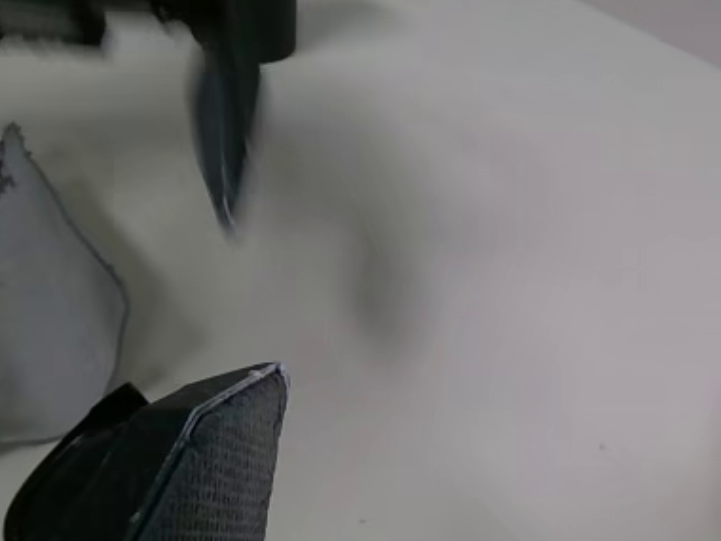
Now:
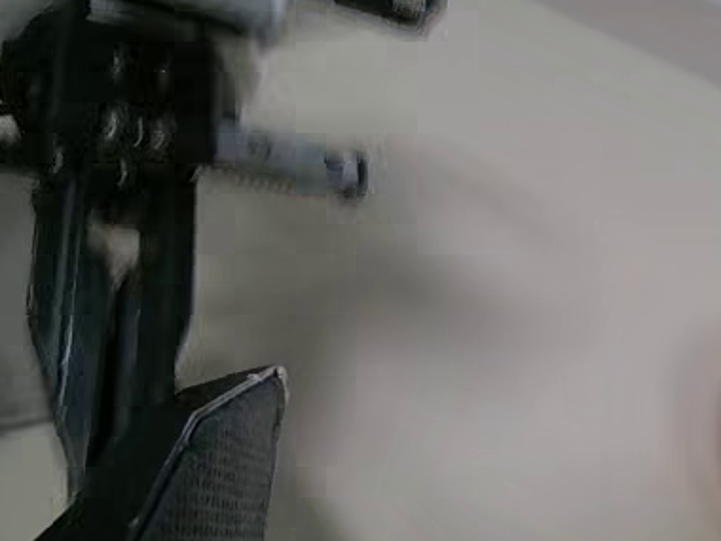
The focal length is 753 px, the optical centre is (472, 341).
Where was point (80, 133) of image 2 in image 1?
moved
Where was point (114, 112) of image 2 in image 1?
moved
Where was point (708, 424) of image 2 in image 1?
out of view
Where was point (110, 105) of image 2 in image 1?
moved
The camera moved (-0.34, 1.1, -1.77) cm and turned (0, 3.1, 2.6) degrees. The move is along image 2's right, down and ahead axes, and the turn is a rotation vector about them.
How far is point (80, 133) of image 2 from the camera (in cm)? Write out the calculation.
Same point in image 1: it moved, so can't triangulate
Depth ≈ 14.8 cm
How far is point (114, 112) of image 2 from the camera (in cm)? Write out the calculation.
Same point in image 1: it moved, so can't triangulate
Depth ≈ 15.1 cm
